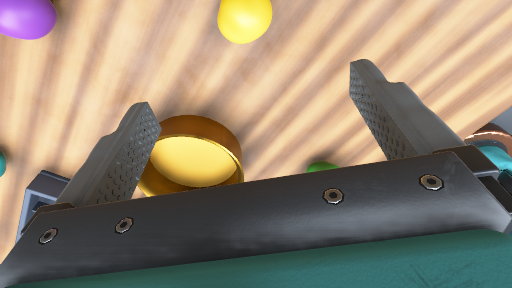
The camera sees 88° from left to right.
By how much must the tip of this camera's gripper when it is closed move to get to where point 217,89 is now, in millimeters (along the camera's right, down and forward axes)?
(-40, -37, 158)

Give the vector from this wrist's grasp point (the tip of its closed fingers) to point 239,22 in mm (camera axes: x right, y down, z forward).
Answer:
(-9, -74, 70)

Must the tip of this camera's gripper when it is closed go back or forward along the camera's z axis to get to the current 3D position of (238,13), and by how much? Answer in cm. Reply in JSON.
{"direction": "forward", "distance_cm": 6.5}

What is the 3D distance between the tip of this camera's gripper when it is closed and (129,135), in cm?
6.4

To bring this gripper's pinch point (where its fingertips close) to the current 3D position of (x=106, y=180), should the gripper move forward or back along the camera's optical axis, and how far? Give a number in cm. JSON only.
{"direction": "back", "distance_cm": 4.4}

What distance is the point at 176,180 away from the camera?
39.4 centimetres

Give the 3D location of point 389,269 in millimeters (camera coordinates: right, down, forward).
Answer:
(23, 21, 45)

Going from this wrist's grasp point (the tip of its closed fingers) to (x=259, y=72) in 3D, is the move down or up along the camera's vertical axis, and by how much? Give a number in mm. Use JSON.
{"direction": "up", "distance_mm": 53}

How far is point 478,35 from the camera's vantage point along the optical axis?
10.82 inches

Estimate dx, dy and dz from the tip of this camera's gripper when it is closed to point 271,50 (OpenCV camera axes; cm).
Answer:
(2.1, -7.2, 13.0)

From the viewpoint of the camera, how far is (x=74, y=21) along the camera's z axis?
26.0cm

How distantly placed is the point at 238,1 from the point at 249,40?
3.5 cm

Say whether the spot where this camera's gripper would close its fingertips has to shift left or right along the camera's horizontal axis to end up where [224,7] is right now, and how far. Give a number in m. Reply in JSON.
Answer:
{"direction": "left", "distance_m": 0.022}

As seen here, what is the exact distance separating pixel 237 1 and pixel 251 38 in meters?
0.03

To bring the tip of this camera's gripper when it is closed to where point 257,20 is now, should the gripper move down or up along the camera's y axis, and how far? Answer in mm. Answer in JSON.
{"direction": "up", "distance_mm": 76}

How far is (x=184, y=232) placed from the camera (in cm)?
6.0

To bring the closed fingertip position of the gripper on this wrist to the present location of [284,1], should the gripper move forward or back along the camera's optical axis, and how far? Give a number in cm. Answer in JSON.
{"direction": "forward", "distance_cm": 10.2}

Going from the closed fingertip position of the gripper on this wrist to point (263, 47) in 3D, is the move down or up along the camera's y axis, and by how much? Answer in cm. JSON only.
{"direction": "up", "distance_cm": 7.4}

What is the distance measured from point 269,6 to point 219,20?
4.5 centimetres

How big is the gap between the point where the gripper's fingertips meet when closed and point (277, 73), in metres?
0.16
